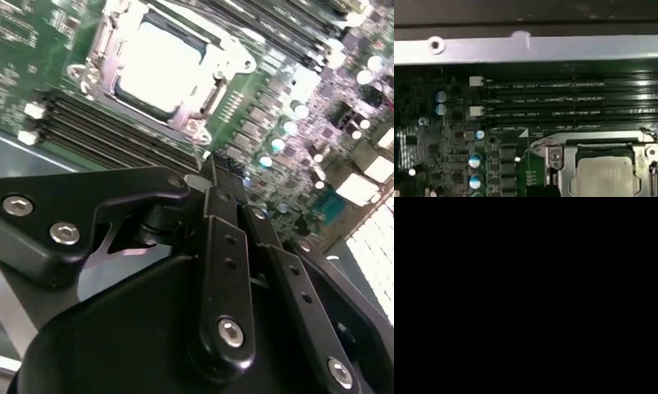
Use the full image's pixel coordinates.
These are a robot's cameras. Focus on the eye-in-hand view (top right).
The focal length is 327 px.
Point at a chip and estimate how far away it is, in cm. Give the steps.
Location: (605, 186)
Endpoints: (574, 186), (635, 186)
Size in the image = 635 - 574 = 61 px
True size ≈ 4.3 cm
Distance = focal length · true size / size in the image = 327 · 4.3 / 61 = 23.1 cm
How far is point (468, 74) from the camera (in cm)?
23.6
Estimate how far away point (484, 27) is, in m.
0.087
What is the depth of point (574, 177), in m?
0.229
